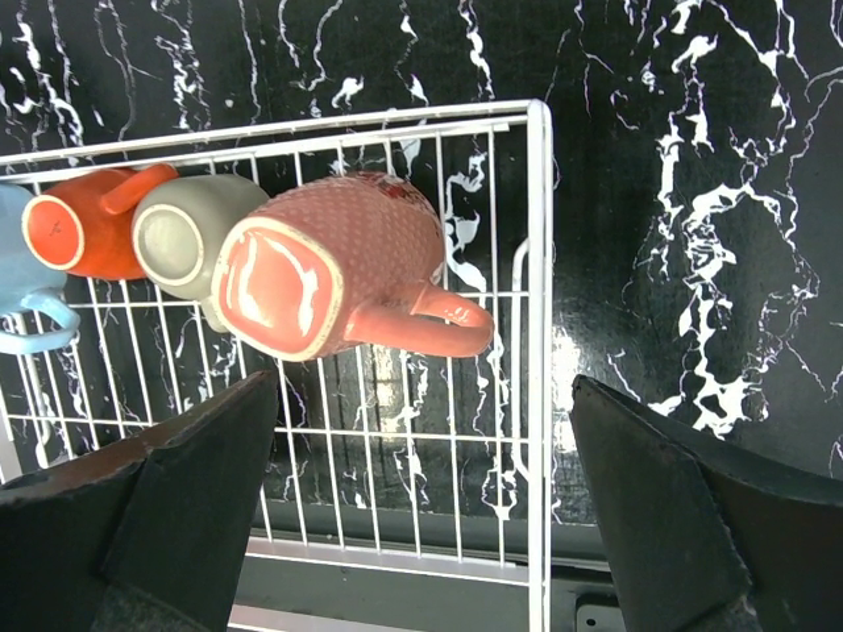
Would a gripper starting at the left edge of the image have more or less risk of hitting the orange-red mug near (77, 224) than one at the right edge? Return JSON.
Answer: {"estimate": "more"}
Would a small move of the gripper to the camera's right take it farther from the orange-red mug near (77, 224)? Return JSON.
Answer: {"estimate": "yes"}
